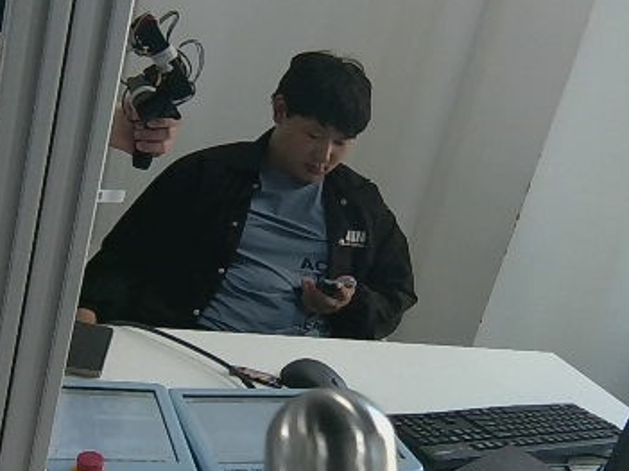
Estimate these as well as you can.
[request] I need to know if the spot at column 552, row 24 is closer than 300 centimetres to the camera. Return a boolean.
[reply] True
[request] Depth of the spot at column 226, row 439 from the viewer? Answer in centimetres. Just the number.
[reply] 101
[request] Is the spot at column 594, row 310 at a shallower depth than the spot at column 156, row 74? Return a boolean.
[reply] False
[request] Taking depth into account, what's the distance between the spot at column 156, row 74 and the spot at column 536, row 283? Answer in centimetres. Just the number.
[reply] 158
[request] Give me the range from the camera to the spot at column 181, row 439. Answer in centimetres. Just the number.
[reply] 97
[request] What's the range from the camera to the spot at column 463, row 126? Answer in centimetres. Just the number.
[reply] 244
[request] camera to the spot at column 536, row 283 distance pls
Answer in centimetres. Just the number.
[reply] 242
